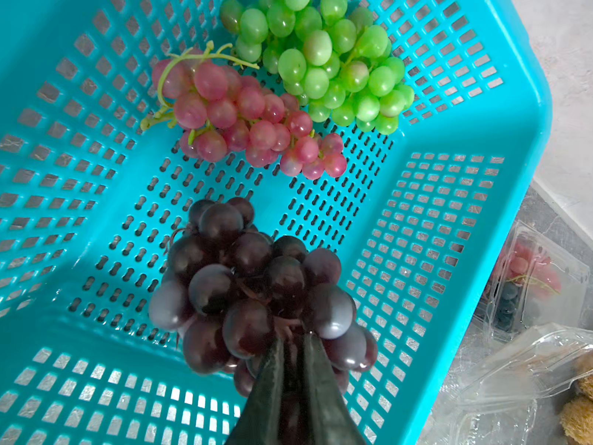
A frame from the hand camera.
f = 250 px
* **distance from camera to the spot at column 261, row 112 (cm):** 16.0
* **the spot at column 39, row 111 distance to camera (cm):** 9.6
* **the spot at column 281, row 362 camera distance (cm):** 8.2
